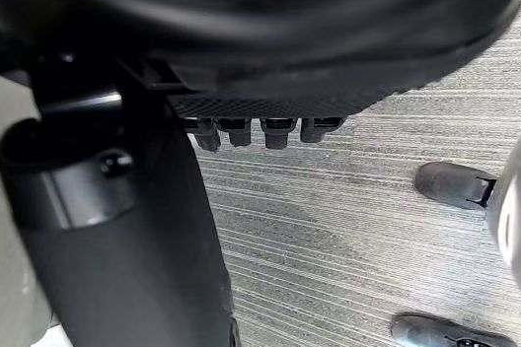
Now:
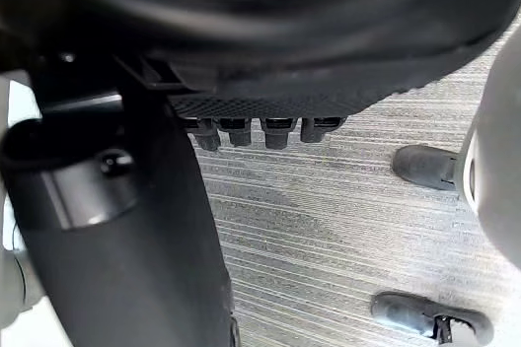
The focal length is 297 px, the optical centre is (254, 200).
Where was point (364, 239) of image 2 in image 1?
[385, 256]
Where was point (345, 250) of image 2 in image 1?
[365, 268]
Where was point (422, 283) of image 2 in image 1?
[446, 305]
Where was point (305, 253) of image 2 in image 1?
[323, 269]
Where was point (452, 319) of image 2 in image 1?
[476, 344]
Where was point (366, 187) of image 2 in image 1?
[387, 204]
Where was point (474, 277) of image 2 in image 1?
[501, 300]
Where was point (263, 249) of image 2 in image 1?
[281, 263]
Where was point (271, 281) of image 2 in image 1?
[289, 295]
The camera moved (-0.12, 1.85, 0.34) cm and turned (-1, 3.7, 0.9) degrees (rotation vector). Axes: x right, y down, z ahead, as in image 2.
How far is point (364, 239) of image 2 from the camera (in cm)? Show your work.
In image 1: (385, 256)
Lens distortion: small
Without the rotation = (385, 256) rotated by (1, -3.7, -0.9) degrees = (363, 247)
Shift in y = 247 - 239 = 8 px, too small to triangulate
Depth ~ 58.8 cm
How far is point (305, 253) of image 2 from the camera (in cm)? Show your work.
In image 1: (323, 269)
Lens distortion: small
Without the rotation = (323, 269) rotated by (1, -3.7, -0.9) degrees = (304, 262)
Shift in y = 262 - 253 = 9 px, too small to triangulate
Depth ~ 63.9 cm
